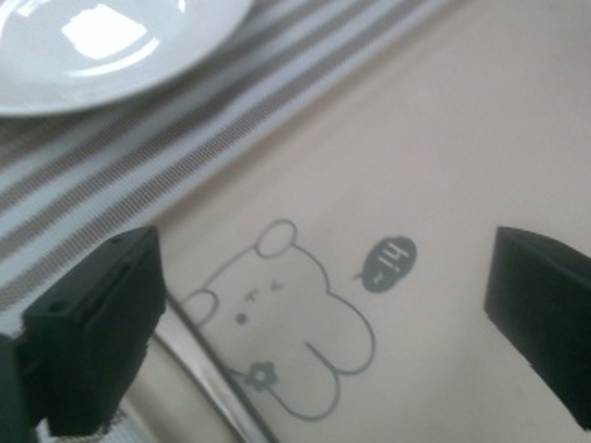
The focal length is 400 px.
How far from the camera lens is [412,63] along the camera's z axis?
240 mm

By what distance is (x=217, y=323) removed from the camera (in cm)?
16.2

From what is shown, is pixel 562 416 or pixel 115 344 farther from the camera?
pixel 562 416

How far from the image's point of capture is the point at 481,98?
230 mm

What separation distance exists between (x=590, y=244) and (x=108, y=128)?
245mm

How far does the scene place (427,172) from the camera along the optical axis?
20.4 centimetres

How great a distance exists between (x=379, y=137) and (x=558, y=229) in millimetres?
96

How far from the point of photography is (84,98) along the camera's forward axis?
17.5cm

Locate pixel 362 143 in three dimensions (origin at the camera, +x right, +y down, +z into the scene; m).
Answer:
(0.035, -0.041, 0.210)

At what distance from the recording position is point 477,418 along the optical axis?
5.98 inches

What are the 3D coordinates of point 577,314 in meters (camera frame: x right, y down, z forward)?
(0.049, 0.016, 0.071)

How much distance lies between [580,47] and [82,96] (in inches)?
11.53

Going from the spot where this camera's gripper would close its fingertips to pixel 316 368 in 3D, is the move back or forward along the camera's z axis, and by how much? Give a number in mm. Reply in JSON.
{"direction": "forward", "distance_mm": 43}

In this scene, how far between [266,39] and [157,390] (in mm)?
203

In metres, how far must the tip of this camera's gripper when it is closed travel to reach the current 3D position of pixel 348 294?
0.06

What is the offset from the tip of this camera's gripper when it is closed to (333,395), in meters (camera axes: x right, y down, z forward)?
(0.008, 0.059, 0.038)

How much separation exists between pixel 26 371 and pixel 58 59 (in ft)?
0.73

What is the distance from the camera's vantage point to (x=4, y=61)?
0.714 ft

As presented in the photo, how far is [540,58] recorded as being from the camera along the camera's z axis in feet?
0.82

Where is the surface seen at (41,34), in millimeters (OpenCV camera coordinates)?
(-152, -112, 234)

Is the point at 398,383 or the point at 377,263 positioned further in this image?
the point at 377,263

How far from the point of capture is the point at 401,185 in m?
0.20

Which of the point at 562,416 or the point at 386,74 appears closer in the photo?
the point at 562,416

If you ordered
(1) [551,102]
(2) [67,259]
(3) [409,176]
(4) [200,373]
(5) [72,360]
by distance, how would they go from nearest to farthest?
(5) [72,360], (4) [200,373], (2) [67,259], (3) [409,176], (1) [551,102]

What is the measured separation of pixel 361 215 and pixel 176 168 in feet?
0.31

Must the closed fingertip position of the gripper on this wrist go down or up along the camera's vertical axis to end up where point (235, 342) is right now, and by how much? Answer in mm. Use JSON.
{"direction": "down", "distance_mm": 41}

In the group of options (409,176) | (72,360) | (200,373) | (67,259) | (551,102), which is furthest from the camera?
(551,102)
